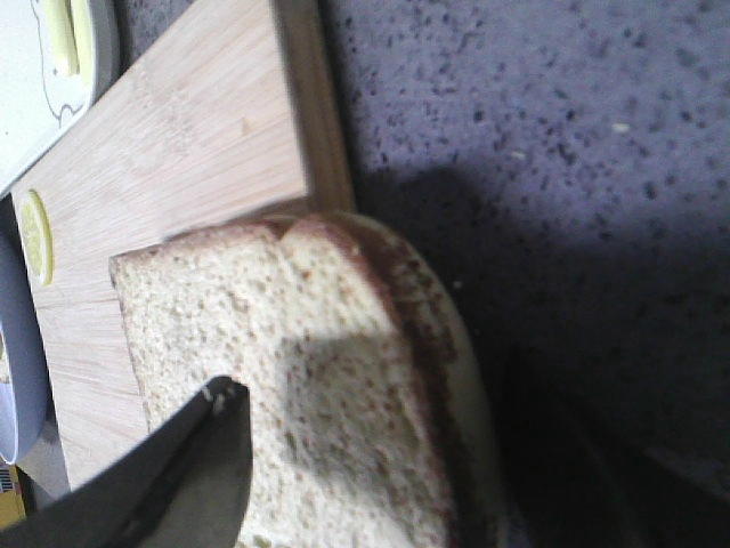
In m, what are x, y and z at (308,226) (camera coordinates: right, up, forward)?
(-0.011, 0.007, 0.117)

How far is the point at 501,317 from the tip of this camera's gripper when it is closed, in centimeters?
3.6

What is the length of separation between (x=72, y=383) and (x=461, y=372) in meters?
0.302

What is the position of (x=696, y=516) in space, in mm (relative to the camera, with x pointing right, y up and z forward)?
(38, -29, 64)

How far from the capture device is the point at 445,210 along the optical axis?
134 millimetres

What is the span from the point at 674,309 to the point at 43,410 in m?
0.496

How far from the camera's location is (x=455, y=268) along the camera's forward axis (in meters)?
0.134

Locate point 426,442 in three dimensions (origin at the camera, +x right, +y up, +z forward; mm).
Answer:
(12, -33, 103)

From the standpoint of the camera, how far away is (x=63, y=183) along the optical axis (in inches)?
11.42

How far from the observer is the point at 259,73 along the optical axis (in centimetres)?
15.2

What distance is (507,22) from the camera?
117mm

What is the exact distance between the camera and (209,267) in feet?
0.491

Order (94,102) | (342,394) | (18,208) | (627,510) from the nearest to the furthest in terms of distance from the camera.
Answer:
(627,510) < (342,394) < (94,102) < (18,208)

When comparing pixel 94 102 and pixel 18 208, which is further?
pixel 18 208

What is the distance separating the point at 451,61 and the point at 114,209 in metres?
0.175

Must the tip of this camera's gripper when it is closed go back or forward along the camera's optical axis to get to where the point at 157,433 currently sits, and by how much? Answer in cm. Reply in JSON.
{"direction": "back", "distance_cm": 2.7}

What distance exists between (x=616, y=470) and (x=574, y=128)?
6.4 centimetres

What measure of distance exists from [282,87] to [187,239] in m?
0.050

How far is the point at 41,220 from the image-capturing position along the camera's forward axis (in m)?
0.321

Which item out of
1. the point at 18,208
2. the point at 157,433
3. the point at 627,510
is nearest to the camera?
the point at 627,510

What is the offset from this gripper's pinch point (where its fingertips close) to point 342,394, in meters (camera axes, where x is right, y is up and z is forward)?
(-0.007, 0.004, 0.001)

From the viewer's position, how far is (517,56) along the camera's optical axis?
11.6cm

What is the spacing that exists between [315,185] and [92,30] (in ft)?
0.532

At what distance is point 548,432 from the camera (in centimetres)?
9.0

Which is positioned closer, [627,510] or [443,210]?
[627,510]

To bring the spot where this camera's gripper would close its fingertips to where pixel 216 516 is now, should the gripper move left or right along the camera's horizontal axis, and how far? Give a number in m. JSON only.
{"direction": "left", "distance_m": 0.027}

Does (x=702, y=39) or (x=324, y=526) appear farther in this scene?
(x=324, y=526)
